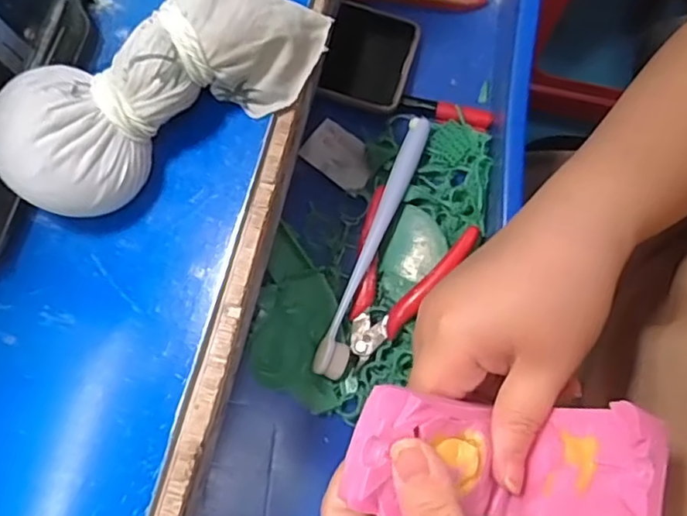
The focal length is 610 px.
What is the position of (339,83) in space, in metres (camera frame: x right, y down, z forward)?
(-0.004, -0.155, 0.544)

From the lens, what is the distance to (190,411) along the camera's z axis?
0.880ft

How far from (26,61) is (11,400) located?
0.153 m

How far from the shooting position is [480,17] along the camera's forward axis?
453 millimetres

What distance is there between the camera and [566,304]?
23.7cm

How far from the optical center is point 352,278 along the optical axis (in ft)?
1.320

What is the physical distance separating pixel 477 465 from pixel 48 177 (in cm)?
20.1

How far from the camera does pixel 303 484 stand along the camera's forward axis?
39.9cm

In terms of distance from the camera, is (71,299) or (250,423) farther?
(250,423)

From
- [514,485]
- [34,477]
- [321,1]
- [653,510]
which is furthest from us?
[321,1]

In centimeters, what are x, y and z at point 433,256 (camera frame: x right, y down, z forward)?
(6.3, -0.1, 42.4)

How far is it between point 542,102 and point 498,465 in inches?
31.25

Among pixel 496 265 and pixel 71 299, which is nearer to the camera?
pixel 496 265

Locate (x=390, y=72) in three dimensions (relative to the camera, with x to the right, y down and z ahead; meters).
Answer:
(0.041, -0.162, 0.531)

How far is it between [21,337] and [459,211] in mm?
268

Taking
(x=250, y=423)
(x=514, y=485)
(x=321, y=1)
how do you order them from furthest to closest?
(x=250, y=423) > (x=321, y=1) > (x=514, y=485)

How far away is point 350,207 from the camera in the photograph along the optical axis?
0.426 m

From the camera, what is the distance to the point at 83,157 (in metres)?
0.250

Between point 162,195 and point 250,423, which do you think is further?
point 250,423

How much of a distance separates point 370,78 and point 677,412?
1.240 feet

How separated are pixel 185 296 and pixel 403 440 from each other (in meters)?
0.120

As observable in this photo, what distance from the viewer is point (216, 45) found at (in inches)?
10.03

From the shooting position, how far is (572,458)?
0.228m
